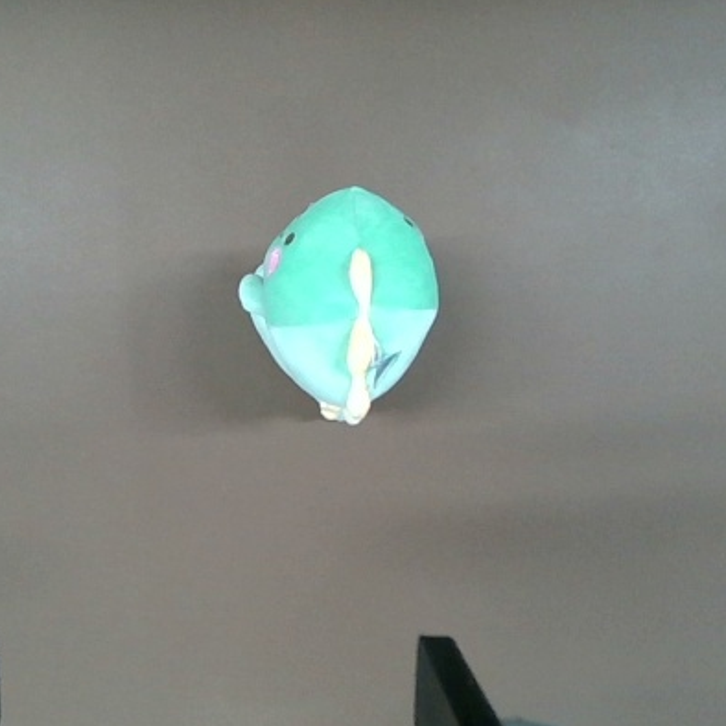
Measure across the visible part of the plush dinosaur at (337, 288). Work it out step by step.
True span: about 10.6 cm
Edges: (282, 233), (411, 362)
Span in pixels = sqrt((411 - 282)^2 + (362 - 233)^2) = 182 px
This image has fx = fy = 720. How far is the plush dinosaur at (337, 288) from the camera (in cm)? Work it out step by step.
Depth = focal length * true span / span in pixels = 720 * 10.6 / 182 = 41.9 cm
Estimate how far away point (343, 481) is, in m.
0.585
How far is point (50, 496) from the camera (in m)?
0.591
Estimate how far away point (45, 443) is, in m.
0.585
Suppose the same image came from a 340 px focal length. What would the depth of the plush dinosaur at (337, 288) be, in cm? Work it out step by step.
Depth = focal length * true span / span in pixels = 340 * 10.6 / 182 = 19.8 cm
